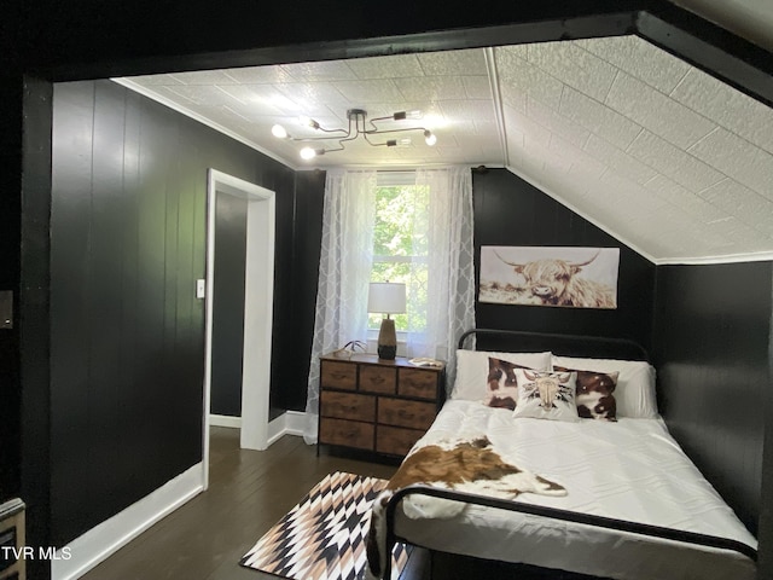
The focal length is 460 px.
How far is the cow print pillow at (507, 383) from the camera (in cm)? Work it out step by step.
Edges: (508, 361), (495, 408)
Actual size ≈ 33.5 cm
Apparent size = √((508 − 495)² + (408 − 361)²) = 49 px
Distance from the camera = focal length × actual size ÷ apparent size = 460 × 33.5 ÷ 49 = 314.5 cm
